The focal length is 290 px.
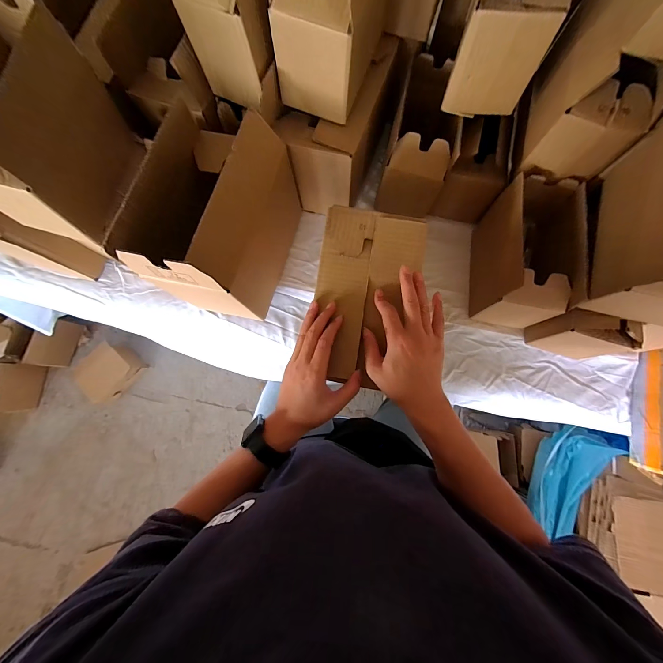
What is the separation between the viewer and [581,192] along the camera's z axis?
0.393 m

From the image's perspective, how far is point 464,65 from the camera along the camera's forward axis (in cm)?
35.9

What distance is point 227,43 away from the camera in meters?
0.343

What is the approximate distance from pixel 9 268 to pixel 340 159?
26.88 inches

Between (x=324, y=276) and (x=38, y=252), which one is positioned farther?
(x=38, y=252)

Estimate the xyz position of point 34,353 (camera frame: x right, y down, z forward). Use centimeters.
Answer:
(-103.8, 7.8, 101.2)

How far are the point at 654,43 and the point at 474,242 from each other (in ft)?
0.958

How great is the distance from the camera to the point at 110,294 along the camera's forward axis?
0.555 metres

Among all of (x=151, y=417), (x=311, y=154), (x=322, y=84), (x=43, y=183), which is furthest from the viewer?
(x=151, y=417)

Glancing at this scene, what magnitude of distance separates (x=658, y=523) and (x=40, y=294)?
174.6 centimetres

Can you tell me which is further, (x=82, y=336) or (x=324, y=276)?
(x=82, y=336)

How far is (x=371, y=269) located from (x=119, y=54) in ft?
1.513

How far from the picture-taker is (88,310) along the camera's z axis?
3.451ft

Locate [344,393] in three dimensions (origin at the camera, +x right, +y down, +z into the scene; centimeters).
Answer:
(1.5, 7.6, 35.3)

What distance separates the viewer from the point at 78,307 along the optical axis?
40.41 inches

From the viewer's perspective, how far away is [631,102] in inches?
12.85

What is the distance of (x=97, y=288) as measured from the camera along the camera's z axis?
56.5 cm

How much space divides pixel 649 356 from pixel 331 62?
2.163 feet

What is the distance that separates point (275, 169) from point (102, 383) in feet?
3.645

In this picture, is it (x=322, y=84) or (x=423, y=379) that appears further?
(x=322, y=84)

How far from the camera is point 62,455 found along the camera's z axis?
3.551 feet

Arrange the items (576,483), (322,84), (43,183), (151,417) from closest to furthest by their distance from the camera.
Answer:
(43,183) → (322,84) → (576,483) → (151,417)

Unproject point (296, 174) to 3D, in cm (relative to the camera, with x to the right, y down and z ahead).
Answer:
(-5.9, -26.6, 48.9)
